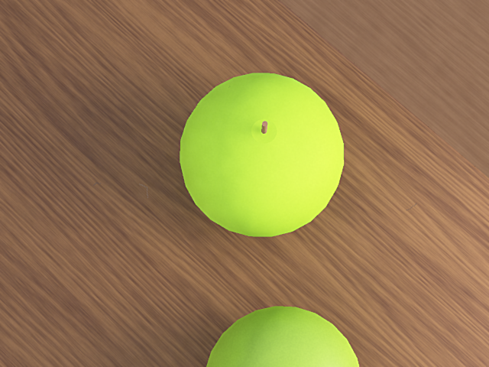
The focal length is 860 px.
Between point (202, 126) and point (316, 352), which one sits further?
point (202, 126)

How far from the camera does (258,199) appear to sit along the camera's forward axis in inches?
15.08

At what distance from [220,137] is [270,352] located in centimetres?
9.7

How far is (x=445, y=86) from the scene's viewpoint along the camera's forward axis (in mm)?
1114

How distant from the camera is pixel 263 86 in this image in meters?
0.39

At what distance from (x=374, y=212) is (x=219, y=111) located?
108 mm

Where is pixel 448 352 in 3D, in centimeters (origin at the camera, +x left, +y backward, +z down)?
(-10.1, -42.8, 8.4)

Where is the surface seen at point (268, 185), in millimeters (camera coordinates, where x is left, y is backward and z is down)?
(-11, -380, 1)

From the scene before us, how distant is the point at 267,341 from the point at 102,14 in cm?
21.1

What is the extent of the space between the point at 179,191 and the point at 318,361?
5.03 inches

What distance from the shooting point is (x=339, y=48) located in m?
1.13

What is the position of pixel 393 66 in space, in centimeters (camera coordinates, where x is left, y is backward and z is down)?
(-19.3, -112.0, -15.1)

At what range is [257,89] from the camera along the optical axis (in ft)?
1.28

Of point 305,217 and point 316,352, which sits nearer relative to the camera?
point 316,352

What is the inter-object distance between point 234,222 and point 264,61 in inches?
4.37

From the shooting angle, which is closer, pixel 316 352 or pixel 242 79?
pixel 316 352

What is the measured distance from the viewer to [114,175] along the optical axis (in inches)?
17.70

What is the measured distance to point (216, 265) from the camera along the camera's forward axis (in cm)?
43.8

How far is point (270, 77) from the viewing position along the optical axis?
1.313 ft

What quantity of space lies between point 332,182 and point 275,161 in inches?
1.35

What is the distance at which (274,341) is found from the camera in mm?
367
